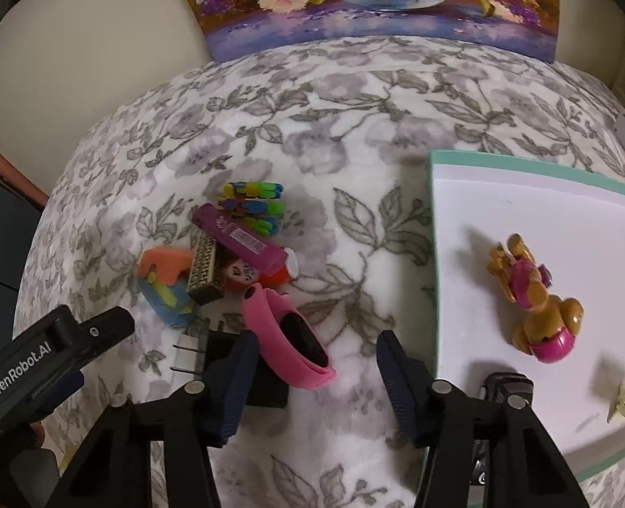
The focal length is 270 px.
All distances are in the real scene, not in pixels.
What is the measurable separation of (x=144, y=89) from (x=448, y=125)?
61.0 cm

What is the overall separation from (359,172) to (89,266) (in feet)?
1.067

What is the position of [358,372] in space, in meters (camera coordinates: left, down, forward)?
(-0.027, 0.070, 0.146)

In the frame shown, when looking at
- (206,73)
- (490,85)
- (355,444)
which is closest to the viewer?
(355,444)

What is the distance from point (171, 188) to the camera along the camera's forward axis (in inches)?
9.85

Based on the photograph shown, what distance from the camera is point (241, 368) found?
0.090 meters

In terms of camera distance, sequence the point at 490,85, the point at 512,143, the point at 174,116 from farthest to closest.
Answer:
the point at 174,116
the point at 490,85
the point at 512,143

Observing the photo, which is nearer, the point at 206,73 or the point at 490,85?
the point at 490,85

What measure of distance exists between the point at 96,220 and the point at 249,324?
0.318 m

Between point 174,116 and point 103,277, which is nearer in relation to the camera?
point 103,277

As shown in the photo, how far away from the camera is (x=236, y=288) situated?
176 mm

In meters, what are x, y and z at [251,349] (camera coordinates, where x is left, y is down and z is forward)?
(0.025, 0.039, 0.104)

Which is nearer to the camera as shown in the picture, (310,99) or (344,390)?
(344,390)

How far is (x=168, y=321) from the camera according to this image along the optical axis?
17.3cm

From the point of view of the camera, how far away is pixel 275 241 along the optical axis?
7.61 inches

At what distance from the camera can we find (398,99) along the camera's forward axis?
0.222 m

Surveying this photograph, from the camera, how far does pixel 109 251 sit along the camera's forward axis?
24.3 centimetres

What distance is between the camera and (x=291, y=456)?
133 millimetres

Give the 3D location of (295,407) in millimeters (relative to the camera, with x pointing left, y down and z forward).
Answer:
(11, 94, 145)

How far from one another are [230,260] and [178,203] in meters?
0.113

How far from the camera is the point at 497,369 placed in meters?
0.122

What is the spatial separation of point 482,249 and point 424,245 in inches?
1.63

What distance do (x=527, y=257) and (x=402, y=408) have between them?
11.3 centimetres
